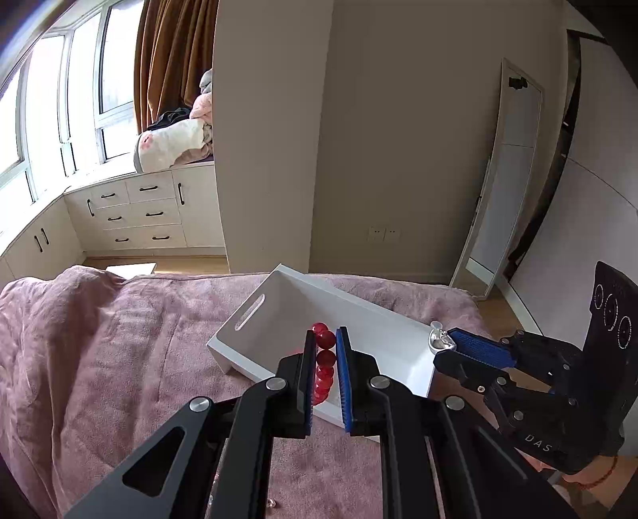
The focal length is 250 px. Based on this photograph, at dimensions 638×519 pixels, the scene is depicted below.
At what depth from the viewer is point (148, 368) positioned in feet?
1.101

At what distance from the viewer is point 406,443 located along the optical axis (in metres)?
0.051

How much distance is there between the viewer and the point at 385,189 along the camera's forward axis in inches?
40.01

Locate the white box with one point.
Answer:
[247,319]

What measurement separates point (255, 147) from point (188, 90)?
3.239 ft

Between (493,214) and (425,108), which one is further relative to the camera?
(493,214)

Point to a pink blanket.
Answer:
[99, 359]

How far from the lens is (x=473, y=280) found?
139.4 cm

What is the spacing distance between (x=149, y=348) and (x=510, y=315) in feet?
5.938

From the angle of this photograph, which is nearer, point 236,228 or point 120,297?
point 120,297

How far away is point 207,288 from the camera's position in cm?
48.7

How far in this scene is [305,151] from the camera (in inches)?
30.71

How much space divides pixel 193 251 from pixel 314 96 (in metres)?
1.179

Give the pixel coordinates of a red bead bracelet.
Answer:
[326,359]

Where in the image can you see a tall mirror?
[502, 191]

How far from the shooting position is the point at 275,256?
3.546 feet

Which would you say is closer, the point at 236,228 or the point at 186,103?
the point at 236,228

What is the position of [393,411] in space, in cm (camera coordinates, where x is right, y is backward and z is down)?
(2.2, -6.3, 4.1)

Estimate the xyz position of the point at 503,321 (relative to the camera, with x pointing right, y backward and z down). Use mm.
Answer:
(1150, -1213, 291)

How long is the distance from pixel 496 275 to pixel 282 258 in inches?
51.95

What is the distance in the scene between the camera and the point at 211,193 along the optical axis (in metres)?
1.159
